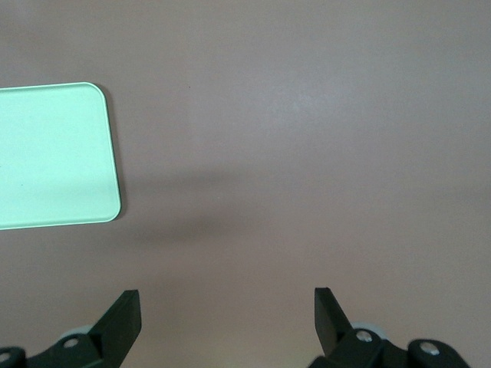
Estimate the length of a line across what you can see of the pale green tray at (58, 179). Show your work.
Actual size: about 26.6 cm
Edge pixels: (50, 85), (60, 223)
Size in the image = sqrt((60 - 50)^2 + (223 - 85)^2) = 138 px
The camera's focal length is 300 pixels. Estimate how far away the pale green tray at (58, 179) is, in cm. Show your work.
Distance from the camera = focal length * actual size / size in the image = 300 * 26.6 / 138 = 57.8 cm
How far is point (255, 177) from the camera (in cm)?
57.5
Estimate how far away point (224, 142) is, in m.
0.564
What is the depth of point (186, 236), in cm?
59.7
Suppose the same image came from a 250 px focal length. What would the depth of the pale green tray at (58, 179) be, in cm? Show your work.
Distance from the camera = focal length * actual size / size in the image = 250 * 26.6 / 138 = 48.2 cm
